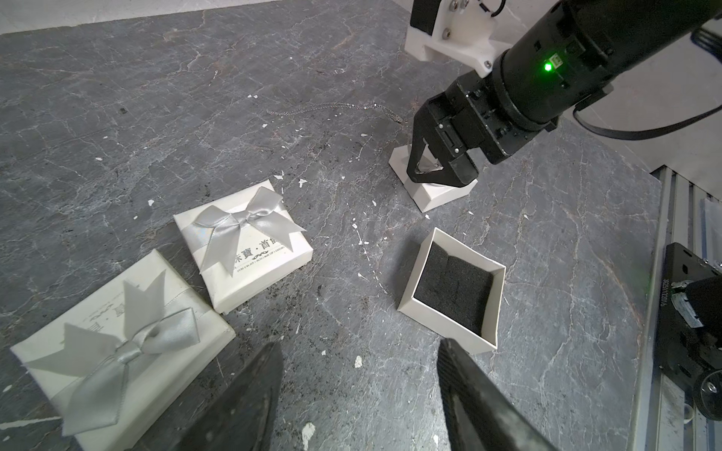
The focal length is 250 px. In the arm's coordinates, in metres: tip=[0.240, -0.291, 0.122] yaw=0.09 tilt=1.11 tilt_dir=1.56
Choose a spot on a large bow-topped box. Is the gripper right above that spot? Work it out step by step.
Large bow-topped box: at (121, 353)
Going straight down, the gripper lands at: (330, 384)
Error right in the picture: about -0.119 m
Error up in the picture: about 0.010 m
Picture right, in the arm's axes = (cos(yaw), sin(yaw)) = (cos(0.09), sin(0.09)) = (0.996, 0.090)
Picture up, in the arm's axes = (-sin(yaw), cos(yaw)) = (-0.090, 0.996)
Move = error right * picture right + error up * picture up = -0.119 * (0.996, 0.090) + 0.010 * (-0.090, 0.996) = (-0.119, -0.001) m
Goal = tip + move = (0.240, -0.291) + (-0.119, -0.001) = (0.121, -0.292) m
Distance to move = sqrt((-0.119)^2 + (-0.001)^2) = 0.119 m
Lined up (within 0.02 m)? 0.119 >= 0.02, so no
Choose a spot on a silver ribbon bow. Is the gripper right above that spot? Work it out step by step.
Silver ribbon bow: at (96, 357)
Going straight down, the gripper lands at: (330, 384)
Error right in the picture: about -0.130 m
Error up in the picture: about 0.007 m
Picture right, in the arm's axes = (cos(yaw), sin(yaw)) = (cos(0.09), sin(0.09)) = (0.996, 0.090)
Picture up, in the arm's axes = (-sin(yaw), cos(yaw)) = (-0.090, 0.996)
Move = error right * picture right + error up * picture up = -0.130 * (0.996, 0.090) + 0.007 * (-0.090, 0.996) = (-0.130, -0.005) m
Goal = tip + move = (0.240, -0.291) + (-0.130, -0.005) = (0.110, -0.296) m
Distance to move = sqrt((-0.130)^2 + (-0.005)^2) = 0.130 m
Lined up (within 0.02 m)? 0.130 >= 0.02, so no
